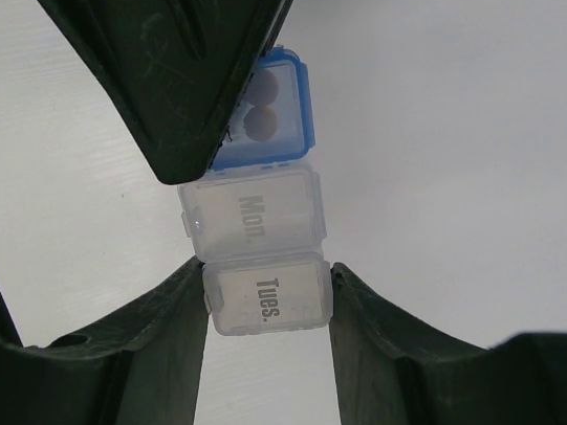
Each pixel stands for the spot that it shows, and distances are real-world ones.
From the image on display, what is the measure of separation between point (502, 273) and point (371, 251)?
0.128m

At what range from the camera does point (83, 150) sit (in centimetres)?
29.5

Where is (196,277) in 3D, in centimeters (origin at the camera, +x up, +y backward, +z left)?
(-2.0, -12.5, 2.7)

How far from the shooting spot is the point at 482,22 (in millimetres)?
319

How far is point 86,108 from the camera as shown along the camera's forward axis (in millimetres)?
289

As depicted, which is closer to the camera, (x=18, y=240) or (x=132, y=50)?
(x=132, y=50)

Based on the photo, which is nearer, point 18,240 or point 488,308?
point 18,240

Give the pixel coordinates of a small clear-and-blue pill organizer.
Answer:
(290, 219)

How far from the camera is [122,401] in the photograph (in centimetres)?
6.7

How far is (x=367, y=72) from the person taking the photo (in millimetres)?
314

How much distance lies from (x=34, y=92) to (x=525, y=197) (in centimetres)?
39.9

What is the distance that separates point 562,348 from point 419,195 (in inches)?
12.74

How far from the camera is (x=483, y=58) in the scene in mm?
326

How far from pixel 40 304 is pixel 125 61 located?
293mm

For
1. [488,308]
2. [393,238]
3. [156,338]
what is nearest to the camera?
[156,338]

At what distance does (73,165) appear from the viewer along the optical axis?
296 mm

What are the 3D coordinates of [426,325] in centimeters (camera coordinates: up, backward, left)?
(-2.4, -8.8, -3.0)

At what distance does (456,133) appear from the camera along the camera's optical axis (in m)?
0.336
